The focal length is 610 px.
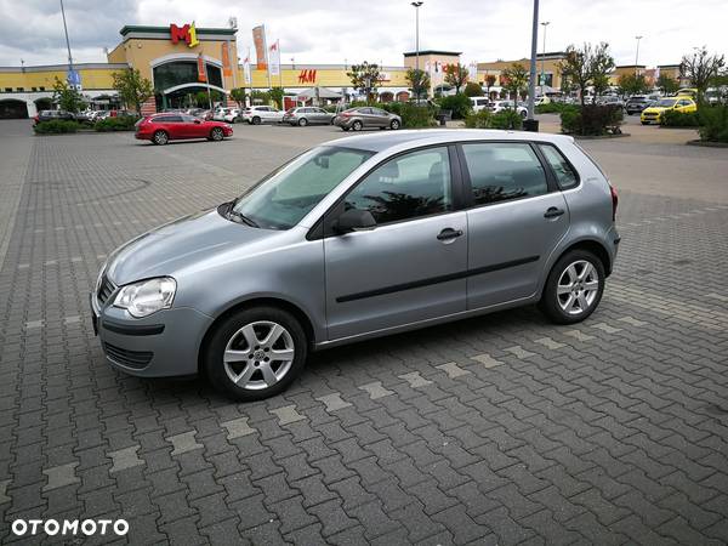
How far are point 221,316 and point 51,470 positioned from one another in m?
1.24

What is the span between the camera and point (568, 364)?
4.47 metres

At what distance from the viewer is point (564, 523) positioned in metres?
2.78

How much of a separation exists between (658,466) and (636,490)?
28 cm

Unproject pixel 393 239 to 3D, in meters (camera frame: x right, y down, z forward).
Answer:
(0.21, -0.23, 4.18)

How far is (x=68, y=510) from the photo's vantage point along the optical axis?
2.96m

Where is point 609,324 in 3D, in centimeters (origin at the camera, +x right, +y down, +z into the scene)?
(213, 45, 524)

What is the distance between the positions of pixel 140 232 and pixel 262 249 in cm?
628

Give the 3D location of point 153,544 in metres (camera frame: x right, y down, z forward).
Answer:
(-0.95, 1.22, 2.72)

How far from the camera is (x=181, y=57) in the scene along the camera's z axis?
75.1 meters

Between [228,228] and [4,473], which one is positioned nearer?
[4,473]

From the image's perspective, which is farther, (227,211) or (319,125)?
(319,125)

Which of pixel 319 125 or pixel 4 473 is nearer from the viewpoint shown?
pixel 4 473

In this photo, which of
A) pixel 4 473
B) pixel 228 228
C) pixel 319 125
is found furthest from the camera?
pixel 319 125

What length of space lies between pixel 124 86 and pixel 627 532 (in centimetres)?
5280

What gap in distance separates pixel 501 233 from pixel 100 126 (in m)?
45.5

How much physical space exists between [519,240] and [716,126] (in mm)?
21689

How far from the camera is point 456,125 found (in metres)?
40.0

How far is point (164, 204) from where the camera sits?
12.1 meters

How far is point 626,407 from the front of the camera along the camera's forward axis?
150 inches

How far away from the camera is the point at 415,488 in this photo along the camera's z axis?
306 cm

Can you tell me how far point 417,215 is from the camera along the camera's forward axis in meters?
4.34

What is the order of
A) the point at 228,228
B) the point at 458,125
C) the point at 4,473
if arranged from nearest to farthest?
the point at 4,473, the point at 228,228, the point at 458,125
